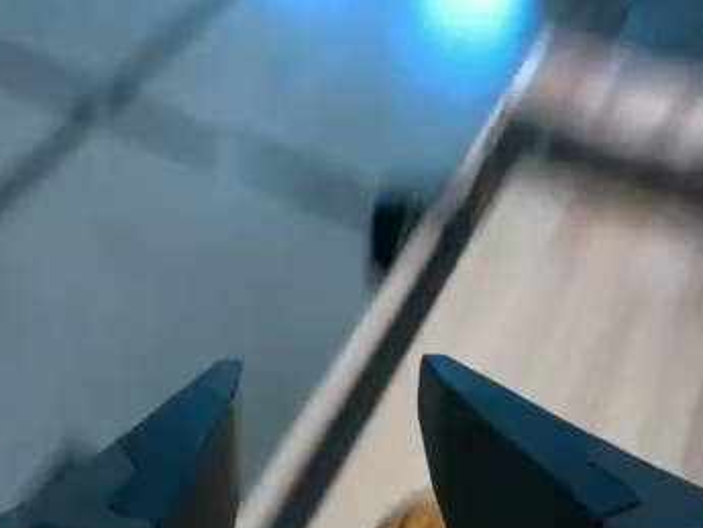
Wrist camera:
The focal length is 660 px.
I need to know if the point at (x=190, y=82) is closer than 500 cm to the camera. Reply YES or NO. YES
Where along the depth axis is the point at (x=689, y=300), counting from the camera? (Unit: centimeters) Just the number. 58.4
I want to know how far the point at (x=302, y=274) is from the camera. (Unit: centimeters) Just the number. 161.6
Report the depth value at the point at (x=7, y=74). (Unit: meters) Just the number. 2.099
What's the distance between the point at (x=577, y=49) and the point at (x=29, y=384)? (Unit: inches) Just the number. 50.5
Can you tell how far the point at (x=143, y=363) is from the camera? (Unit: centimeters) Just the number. 146.1
